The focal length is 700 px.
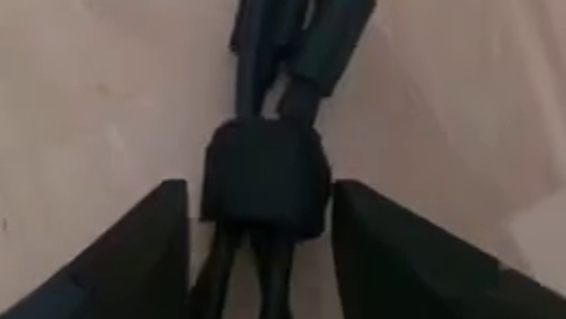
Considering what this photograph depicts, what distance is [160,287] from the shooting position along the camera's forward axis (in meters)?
0.077

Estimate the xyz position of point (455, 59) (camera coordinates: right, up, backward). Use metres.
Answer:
(0.031, 0.018, -0.130)

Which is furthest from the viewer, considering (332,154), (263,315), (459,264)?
(332,154)

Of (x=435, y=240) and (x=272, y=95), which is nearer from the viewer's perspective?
(x=435, y=240)

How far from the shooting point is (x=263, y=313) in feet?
0.337

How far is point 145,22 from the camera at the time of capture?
12.3 cm

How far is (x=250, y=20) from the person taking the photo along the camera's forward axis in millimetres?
114

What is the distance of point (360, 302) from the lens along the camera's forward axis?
3.73 inches

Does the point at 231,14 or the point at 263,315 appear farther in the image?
the point at 231,14

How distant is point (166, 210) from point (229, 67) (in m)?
0.039

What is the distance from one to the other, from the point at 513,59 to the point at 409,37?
19mm

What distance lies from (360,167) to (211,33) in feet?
0.116

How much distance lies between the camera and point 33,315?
0.065 m

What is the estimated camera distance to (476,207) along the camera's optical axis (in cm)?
12.4

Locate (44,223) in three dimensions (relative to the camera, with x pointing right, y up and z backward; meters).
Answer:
(-0.040, -0.011, -0.113)

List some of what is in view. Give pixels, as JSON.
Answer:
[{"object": "bundled USB cable", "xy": [265, 167]}]

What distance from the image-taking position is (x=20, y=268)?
0.111 metres
